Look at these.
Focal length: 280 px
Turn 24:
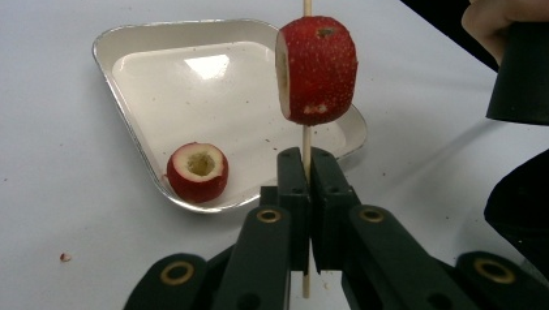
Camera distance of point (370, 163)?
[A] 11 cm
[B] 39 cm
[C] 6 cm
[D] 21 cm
D
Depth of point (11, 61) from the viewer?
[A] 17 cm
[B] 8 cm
A
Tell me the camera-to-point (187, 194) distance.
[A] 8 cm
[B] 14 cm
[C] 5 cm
B
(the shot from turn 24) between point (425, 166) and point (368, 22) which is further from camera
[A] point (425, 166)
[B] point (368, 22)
B
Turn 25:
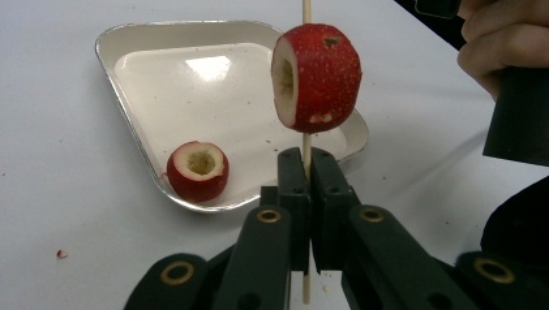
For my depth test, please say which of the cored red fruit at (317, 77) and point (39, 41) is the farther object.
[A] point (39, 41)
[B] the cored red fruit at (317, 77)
A
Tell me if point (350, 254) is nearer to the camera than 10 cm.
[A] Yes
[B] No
A
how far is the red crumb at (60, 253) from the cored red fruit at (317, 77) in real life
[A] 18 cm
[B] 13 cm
B
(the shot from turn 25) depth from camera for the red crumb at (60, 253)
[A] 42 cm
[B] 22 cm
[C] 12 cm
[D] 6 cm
C
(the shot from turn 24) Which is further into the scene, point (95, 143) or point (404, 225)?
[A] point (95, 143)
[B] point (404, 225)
B
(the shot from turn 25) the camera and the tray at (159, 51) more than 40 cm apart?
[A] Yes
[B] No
B
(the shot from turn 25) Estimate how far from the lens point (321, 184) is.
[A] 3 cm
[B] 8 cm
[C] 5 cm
B
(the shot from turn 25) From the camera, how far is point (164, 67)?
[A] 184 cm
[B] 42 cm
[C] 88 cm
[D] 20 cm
D
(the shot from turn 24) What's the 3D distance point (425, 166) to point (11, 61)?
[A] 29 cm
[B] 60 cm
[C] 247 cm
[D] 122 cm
A
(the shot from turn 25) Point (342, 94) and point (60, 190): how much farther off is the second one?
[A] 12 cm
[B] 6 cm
B
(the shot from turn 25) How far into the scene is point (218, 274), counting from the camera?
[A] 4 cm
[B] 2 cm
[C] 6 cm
C
